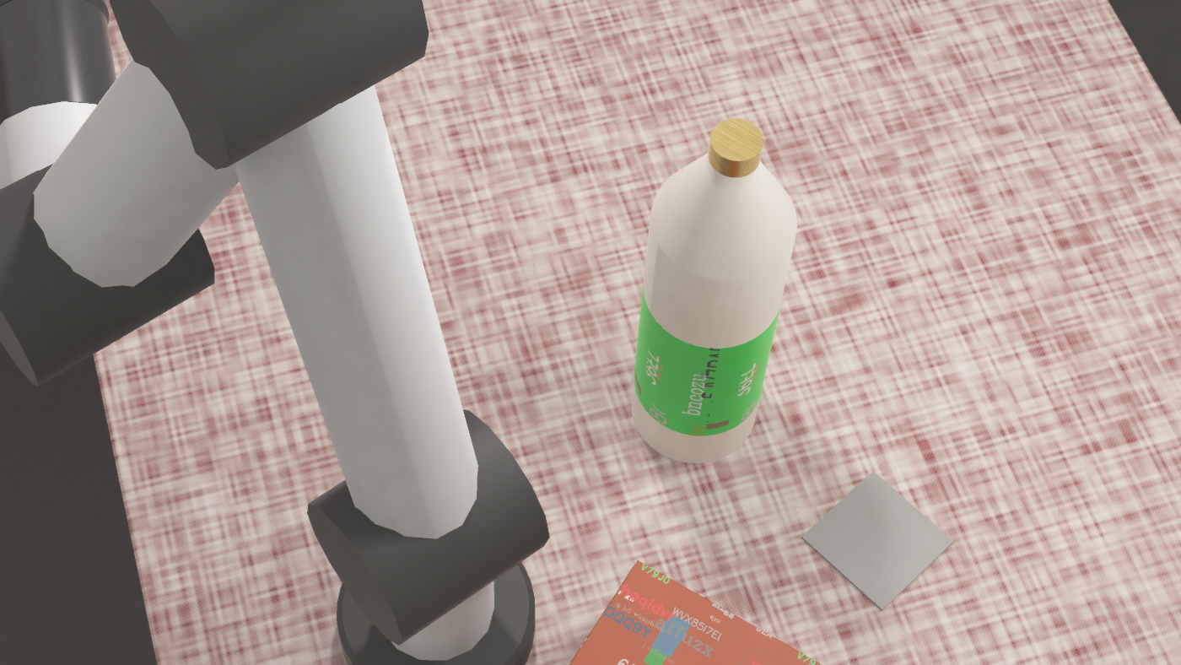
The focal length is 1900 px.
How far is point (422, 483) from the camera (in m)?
1.03
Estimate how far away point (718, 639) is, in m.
1.17
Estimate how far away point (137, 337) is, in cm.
135.2
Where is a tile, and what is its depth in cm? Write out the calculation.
Pixel: (877, 540)
Endpoints: (838, 503), (917, 575)
Apparent size = √((917 - 838)² + (575 - 503)²) = 107 px
True size ≈ 7.2 cm
Depth = focal length · true size / apparent size = 1900 · 7.2 / 107 = 127.9 cm
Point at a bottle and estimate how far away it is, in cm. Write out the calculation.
Pixel: (711, 298)
Endpoints: (644, 276), (779, 303)
Apparent size = √((779 - 644)² + (303 - 276)²) = 138 px
True size ≈ 8.4 cm
Depth = focal length · true size / apparent size = 1900 · 8.4 / 138 = 115.7 cm
